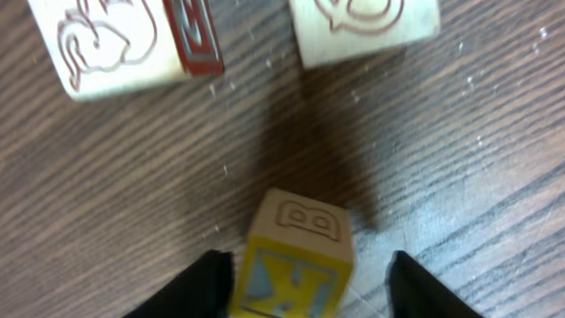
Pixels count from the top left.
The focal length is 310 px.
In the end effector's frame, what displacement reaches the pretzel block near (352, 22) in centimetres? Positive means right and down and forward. 1.2, -7.0, -0.3
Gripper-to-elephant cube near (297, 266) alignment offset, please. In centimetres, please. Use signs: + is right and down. 0.0, -1.0
